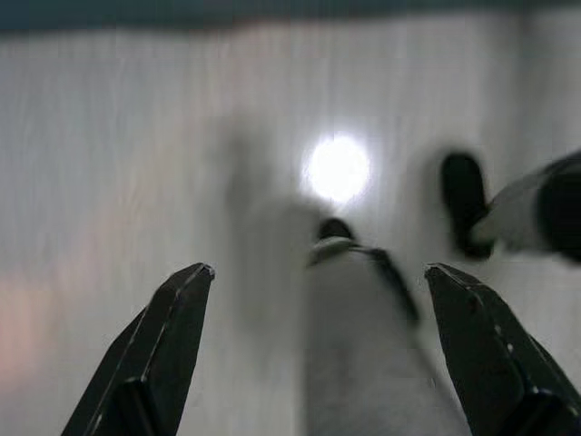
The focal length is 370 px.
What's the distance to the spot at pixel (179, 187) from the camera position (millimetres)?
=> 675
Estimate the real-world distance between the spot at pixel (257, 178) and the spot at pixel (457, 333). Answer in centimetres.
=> 58.6
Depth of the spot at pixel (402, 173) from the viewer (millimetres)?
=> 647
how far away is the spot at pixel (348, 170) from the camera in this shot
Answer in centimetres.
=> 65.3
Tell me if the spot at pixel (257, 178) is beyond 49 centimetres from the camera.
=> Yep
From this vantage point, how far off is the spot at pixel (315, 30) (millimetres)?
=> 625
